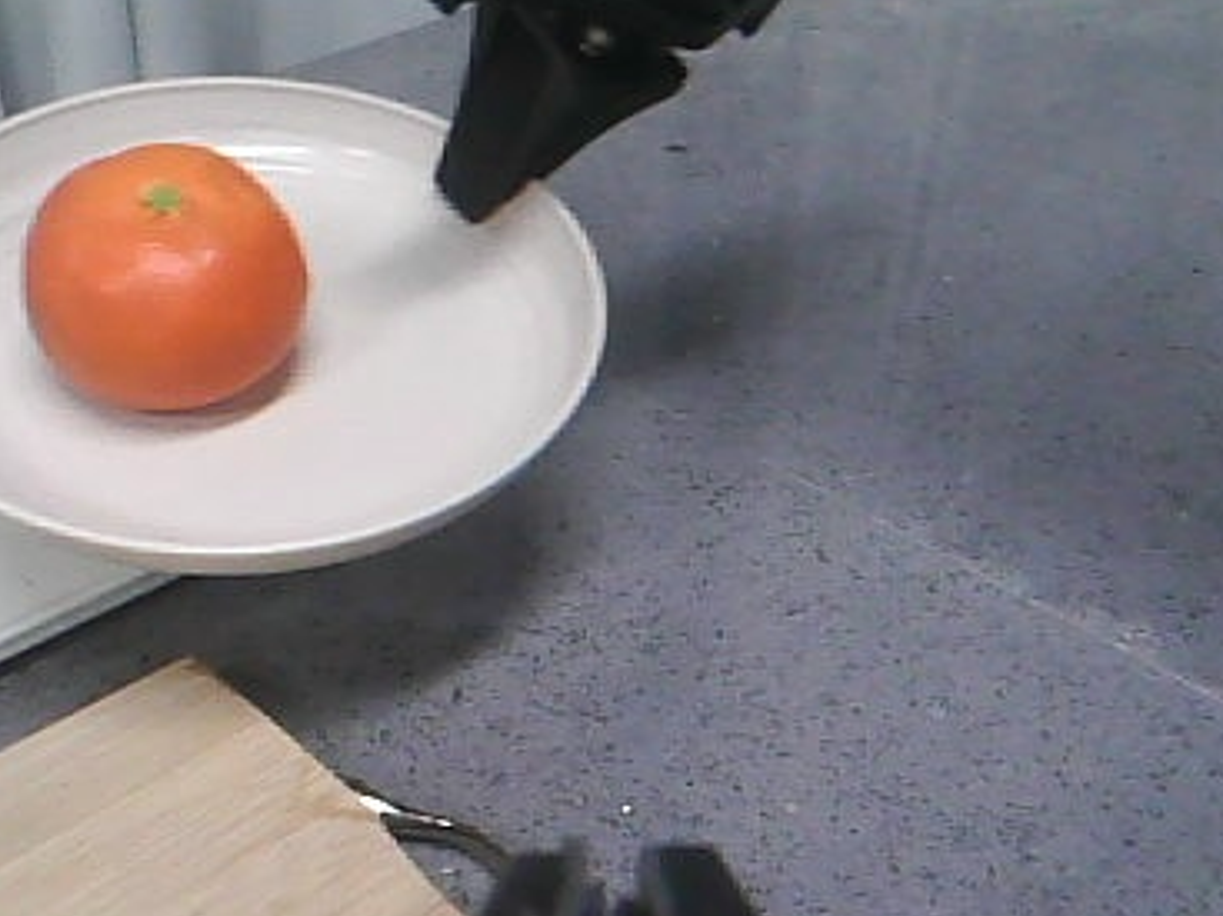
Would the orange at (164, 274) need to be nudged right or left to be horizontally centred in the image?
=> right
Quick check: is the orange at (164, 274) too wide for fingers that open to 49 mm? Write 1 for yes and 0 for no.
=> 1
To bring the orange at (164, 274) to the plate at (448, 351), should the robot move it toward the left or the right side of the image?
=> right
